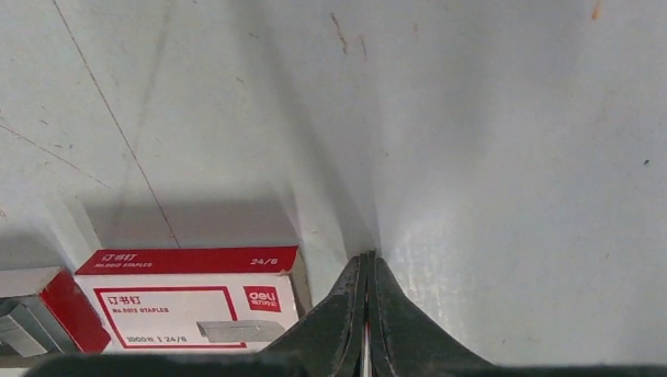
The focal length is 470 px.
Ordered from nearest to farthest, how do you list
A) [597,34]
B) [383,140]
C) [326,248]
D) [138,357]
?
[138,357] < [597,34] < [383,140] < [326,248]

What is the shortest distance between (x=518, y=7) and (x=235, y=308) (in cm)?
11.3

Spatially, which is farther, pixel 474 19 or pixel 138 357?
pixel 474 19

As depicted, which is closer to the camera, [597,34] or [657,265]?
[597,34]

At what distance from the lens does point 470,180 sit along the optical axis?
13.0cm

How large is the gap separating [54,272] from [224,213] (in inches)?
2.58

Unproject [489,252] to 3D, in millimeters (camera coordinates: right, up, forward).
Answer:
(48, -20, 141)

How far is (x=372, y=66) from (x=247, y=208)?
57mm

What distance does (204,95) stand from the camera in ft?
0.424

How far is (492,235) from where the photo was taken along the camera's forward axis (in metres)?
0.138

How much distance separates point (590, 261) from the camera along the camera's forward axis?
0.137 m

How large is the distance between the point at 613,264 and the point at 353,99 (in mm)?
93

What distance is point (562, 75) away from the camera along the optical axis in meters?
0.112

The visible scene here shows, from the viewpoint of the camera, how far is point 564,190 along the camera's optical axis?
0.417ft

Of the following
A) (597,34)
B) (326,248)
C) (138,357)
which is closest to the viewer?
(138,357)

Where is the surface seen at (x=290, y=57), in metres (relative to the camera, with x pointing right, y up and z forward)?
(-0.010, 0.033, 0.121)

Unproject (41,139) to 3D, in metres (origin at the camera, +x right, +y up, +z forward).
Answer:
(-0.084, 0.014, 0.144)

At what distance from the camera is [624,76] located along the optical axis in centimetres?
11.0

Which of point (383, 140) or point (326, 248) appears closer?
point (383, 140)

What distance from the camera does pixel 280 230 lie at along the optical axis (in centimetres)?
14.8

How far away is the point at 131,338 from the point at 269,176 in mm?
73

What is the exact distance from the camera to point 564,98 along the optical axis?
11.5cm
